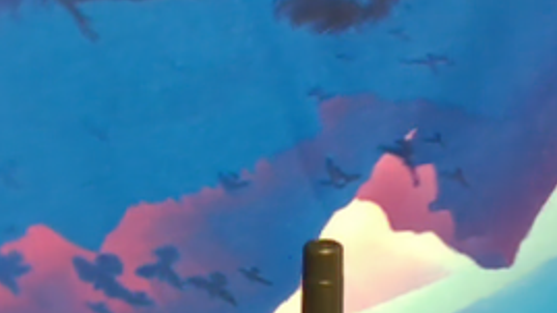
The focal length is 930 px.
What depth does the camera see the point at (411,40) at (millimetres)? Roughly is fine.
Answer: 402
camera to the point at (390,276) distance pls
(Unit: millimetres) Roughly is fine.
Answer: 375
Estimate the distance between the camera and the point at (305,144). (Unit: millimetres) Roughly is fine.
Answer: 376
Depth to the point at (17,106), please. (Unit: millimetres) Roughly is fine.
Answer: 343
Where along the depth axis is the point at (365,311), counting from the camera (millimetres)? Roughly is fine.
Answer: 368
